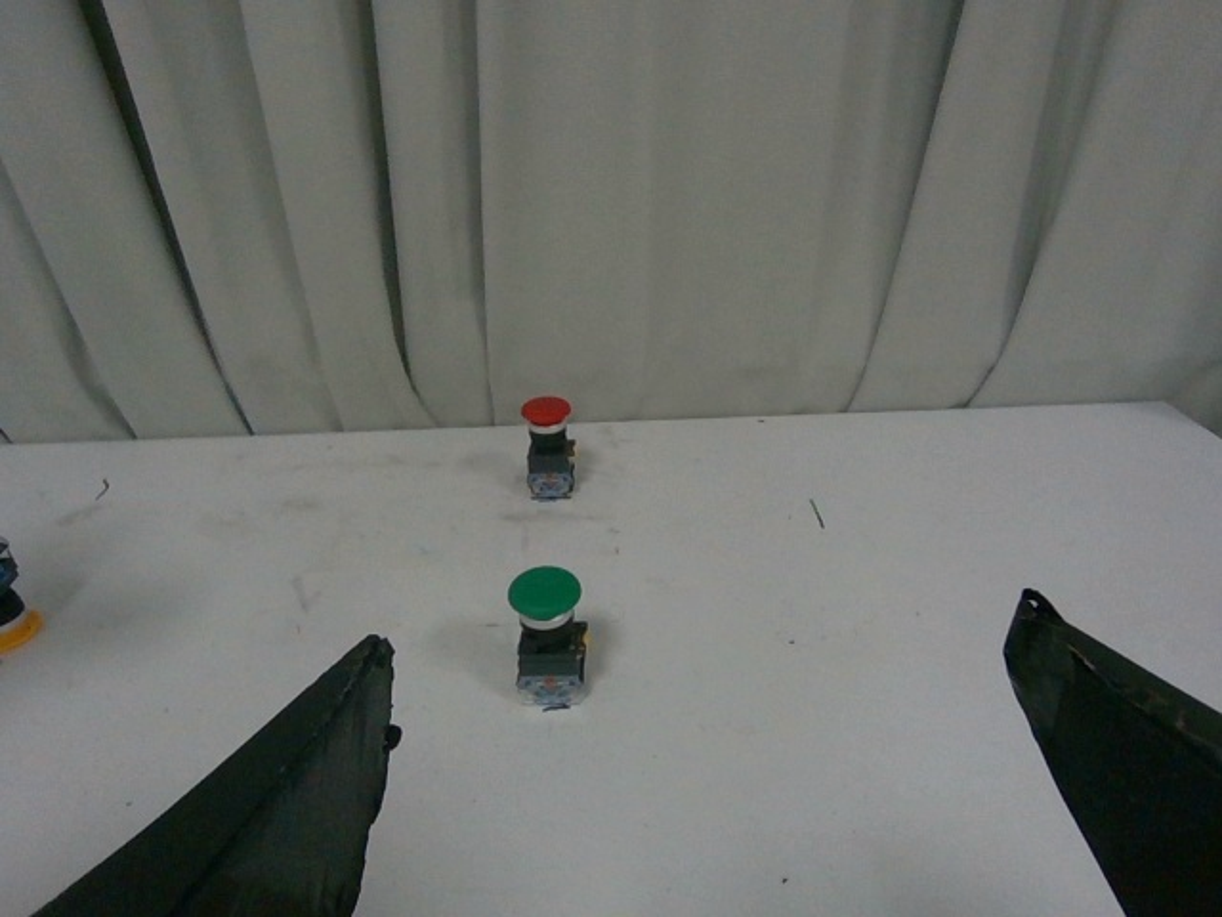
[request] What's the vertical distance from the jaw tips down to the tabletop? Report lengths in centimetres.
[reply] 26.4
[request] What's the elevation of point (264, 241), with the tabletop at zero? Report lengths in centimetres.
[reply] 18.3
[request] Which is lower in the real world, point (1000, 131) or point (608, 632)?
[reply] point (608, 632)
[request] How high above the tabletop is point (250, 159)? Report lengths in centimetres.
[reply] 24.3
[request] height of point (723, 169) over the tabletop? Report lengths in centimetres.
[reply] 22.7
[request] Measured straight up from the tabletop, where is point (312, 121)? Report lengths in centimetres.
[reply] 27.0
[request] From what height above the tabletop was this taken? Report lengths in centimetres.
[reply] 33.6
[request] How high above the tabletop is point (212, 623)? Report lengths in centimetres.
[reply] 0.0
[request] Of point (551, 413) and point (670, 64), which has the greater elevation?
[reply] point (670, 64)
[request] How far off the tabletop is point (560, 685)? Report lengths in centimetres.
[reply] 2.4
